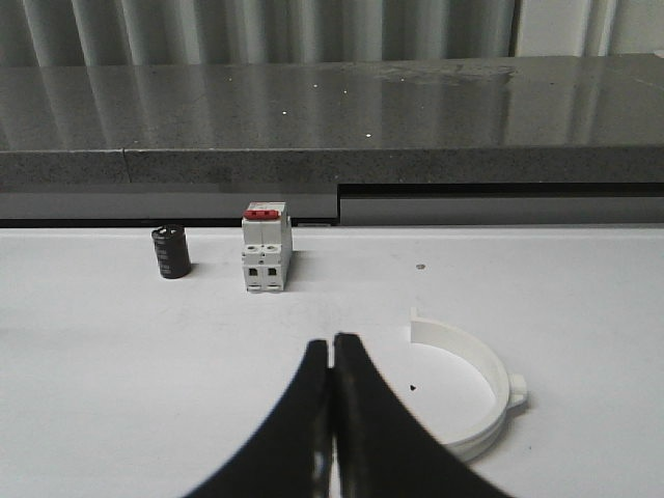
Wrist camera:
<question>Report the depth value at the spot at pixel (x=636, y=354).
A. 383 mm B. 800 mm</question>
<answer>A. 383 mm</answer>
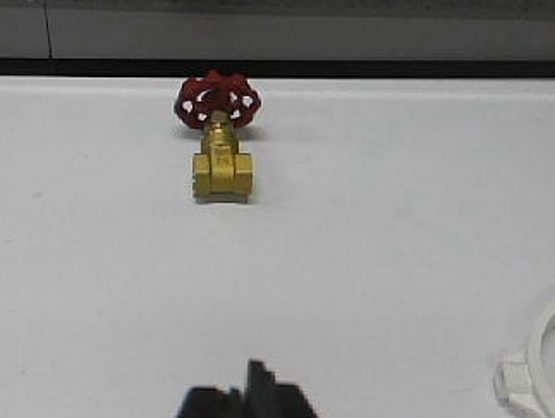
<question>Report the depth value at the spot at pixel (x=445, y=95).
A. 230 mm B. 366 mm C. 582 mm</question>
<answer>C. 582 mm</answer>
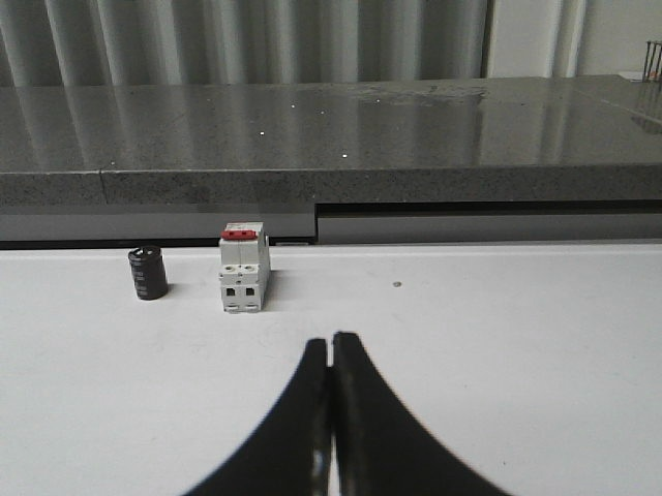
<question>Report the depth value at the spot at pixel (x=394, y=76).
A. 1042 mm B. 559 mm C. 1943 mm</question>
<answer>A. 1042 mm</answer>
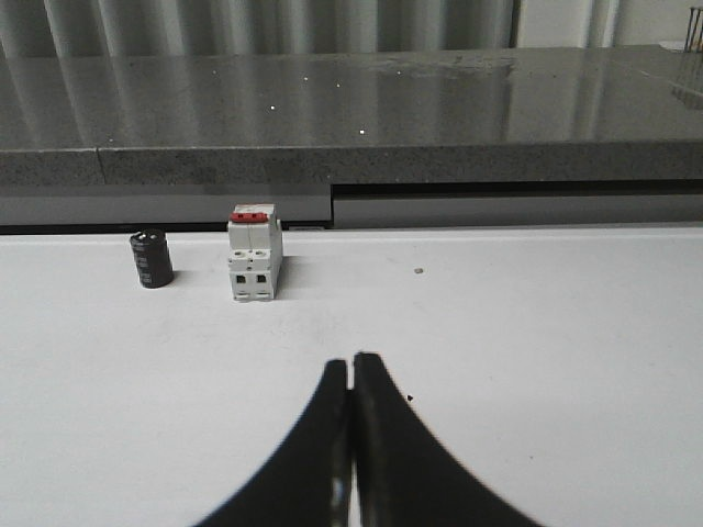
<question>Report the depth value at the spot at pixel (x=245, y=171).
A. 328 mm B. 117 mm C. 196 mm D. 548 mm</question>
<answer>D. 548 mm</answer>
